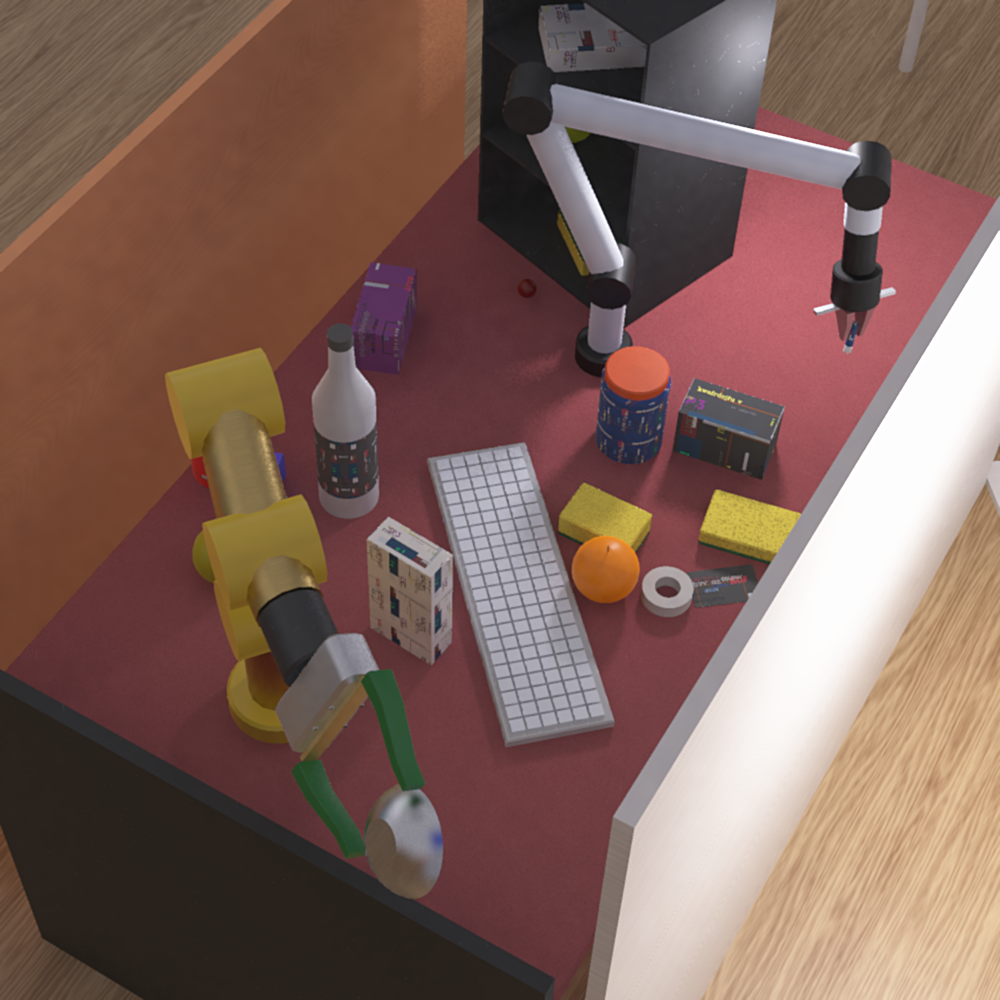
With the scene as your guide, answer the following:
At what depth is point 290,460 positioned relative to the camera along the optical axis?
8.078ft

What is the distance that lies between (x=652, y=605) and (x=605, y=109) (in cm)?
59.7

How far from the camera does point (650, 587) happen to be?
2330mm

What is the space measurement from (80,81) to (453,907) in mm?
2318

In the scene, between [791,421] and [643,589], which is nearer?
[643,589]

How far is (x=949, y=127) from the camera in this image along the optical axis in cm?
382.2

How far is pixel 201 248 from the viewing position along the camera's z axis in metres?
2.674

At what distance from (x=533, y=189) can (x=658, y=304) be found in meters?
0.283

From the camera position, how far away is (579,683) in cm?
224.7

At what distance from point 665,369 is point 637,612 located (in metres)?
0.310

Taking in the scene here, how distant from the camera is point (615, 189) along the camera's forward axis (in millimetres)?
2551

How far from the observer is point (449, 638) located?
2280 mm

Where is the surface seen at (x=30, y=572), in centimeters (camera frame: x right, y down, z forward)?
(-64.9, 10.0, 263.4)

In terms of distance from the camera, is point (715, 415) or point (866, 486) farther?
point (715, 415)

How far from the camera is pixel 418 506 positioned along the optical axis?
2421 mm

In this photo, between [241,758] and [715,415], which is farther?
[715,415]

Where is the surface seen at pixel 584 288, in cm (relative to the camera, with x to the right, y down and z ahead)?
(11.8, -29.5, 266.1)
